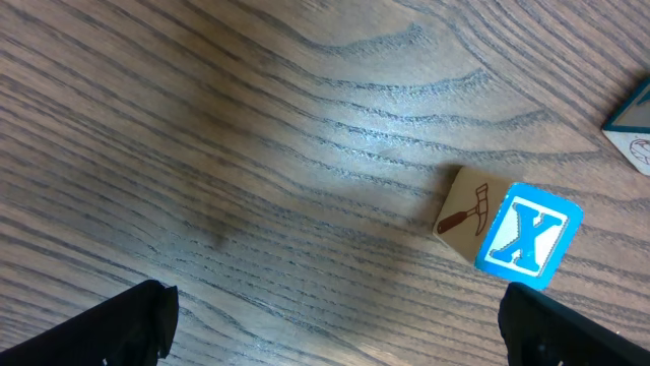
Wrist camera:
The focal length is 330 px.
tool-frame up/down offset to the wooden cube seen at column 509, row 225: Up 0.014 metres.
